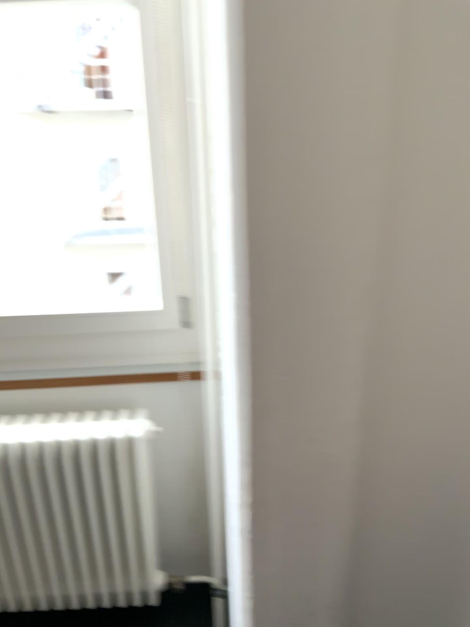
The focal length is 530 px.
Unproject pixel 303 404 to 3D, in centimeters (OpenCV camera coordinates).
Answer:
(12, 17, 90)

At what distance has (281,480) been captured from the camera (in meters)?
0.95

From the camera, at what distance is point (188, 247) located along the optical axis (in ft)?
4.40

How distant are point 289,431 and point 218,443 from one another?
0.59m

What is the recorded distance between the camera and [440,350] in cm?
90

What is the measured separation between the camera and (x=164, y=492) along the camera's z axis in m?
1.62

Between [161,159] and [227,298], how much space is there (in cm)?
43

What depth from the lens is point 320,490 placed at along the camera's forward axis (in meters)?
0.96

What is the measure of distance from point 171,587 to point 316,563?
2.85 feet

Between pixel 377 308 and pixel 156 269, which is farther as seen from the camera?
pixel 156 269

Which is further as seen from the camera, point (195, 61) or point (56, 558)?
point (56, 558)

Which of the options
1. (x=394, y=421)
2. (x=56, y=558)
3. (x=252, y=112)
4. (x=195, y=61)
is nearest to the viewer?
(x=252, y=112)

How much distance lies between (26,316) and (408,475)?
1025mm

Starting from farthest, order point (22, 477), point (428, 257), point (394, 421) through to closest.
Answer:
point (22, 477), point (394, 421), point (428, 257)

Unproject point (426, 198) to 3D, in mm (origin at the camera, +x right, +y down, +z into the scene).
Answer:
(296, -167, 813)

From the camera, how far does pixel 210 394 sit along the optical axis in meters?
1.33

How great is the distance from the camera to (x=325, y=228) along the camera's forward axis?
2.61 ft

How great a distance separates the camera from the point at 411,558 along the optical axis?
1068mm

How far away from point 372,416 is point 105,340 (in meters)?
0.79

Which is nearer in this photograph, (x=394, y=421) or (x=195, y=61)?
(x=394, y=421)

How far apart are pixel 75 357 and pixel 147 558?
0.63 meters

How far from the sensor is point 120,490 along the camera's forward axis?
1.42 meters

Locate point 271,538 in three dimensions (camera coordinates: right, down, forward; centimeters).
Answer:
(7, 44, 100)
